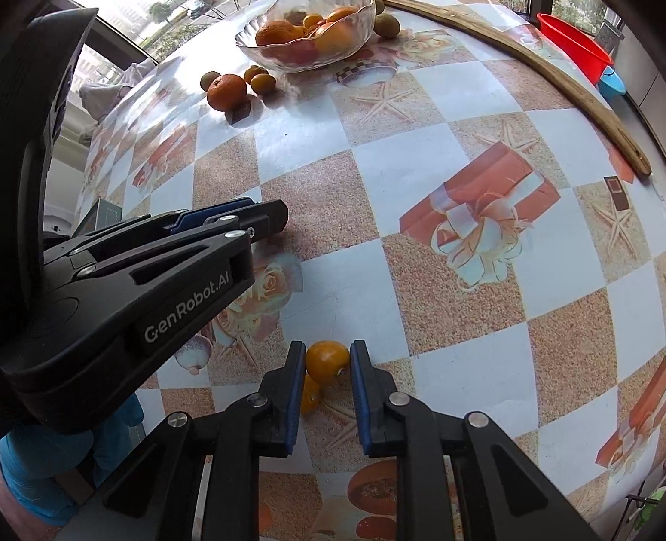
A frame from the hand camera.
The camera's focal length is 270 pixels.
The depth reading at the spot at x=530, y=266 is 11.2 centimeters.
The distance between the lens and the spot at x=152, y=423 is 16.8 centimeters.
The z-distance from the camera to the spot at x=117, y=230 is 10.4 centimeters.
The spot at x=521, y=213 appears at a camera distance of 11.7 centimeters.
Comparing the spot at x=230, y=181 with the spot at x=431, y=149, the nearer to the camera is the spot at x=431, y=149.
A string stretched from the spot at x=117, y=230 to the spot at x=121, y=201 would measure 21.3 centimeters.
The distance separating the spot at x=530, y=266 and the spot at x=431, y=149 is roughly 8.8 centimeters.
